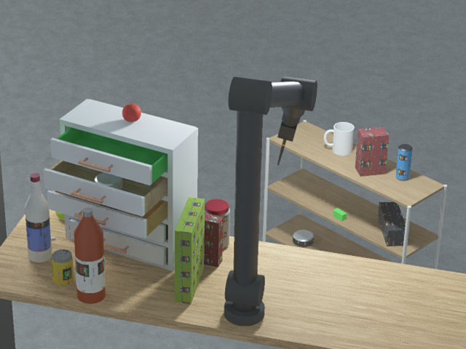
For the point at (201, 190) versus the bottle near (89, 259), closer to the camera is the bottle near (89, 259).
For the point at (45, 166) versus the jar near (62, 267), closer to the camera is the jar near (62, 267).
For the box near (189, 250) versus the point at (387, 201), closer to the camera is the box near (189, 250).
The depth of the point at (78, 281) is 4.03 m.
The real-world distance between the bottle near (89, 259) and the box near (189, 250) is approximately 0.30 m.
